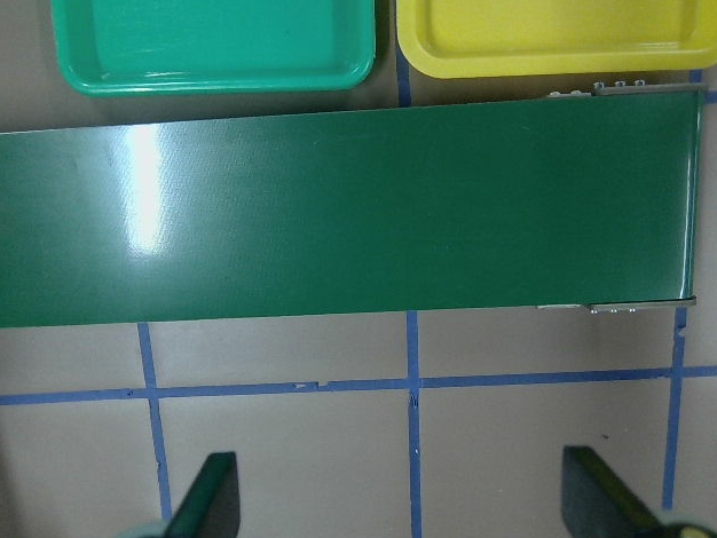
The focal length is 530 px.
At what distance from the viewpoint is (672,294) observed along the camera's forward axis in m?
0.39

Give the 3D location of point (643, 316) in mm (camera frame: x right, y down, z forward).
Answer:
(253, 42, 469)

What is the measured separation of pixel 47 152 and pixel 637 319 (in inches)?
19.79

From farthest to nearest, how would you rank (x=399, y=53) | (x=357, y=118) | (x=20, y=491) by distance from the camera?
(x=20, y=491)
(x=399, y=53)
(x=357, y=118)

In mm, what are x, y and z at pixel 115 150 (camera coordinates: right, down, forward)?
(-179, -87, 390)

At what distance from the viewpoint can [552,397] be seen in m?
0.49

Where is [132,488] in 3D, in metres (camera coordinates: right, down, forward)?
(-0.224, 0.217, 0.525)

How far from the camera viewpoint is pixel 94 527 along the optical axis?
0.54m

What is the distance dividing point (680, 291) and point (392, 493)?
31.4cm

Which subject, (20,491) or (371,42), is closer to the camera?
(371,42)

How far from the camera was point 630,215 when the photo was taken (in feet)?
1.26

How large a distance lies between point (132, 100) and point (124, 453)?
1.091 ft

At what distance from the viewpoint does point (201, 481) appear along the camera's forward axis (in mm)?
127

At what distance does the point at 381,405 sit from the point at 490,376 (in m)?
0.10

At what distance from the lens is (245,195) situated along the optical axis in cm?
39.3

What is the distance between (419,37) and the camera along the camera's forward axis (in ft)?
1.34

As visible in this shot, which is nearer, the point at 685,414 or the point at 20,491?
the point at 685,414

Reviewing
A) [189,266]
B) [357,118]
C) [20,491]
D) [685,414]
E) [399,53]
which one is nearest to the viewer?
[357,118]

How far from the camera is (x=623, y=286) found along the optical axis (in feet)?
1.29

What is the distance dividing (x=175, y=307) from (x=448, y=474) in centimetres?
29.9

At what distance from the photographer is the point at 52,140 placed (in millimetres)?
390

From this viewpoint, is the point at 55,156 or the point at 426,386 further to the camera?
the point at 426,386

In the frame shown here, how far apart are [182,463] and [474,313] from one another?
0.32 meters
